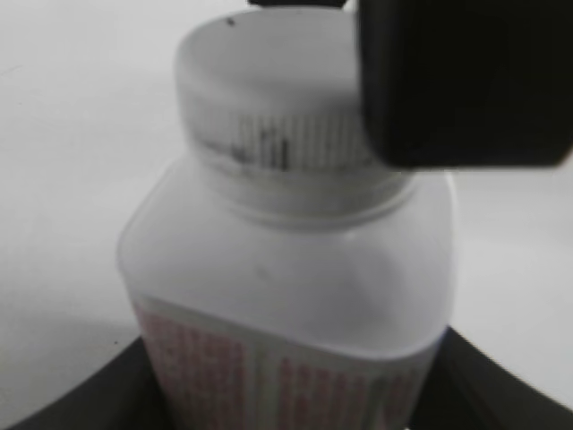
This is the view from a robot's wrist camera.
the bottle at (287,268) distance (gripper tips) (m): 0.042
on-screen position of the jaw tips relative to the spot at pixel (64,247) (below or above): below
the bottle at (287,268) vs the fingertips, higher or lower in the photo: higher
